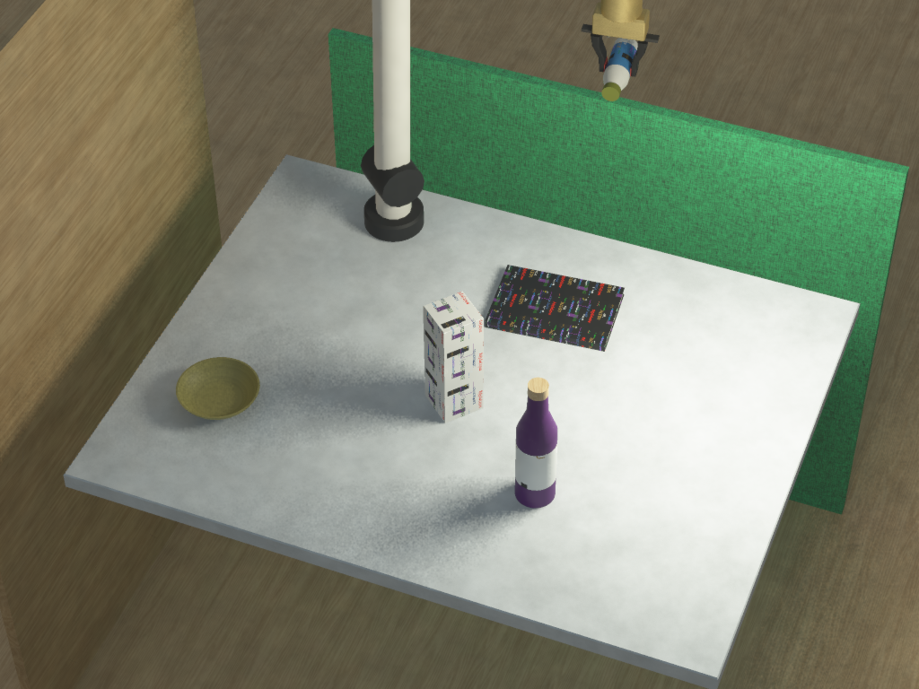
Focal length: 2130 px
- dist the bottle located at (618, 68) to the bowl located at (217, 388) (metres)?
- Roughly 0.86 metres.
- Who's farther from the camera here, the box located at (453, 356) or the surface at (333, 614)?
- The surface at (333, 614).
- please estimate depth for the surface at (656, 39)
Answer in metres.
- Roughly 3.49 metres.
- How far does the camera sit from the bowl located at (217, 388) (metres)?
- Roughly 3.28 metres.
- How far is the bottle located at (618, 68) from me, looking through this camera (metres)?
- Roughly 3.53 metres.
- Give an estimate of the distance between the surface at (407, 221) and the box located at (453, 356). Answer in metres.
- Roughly 0.43 metres.
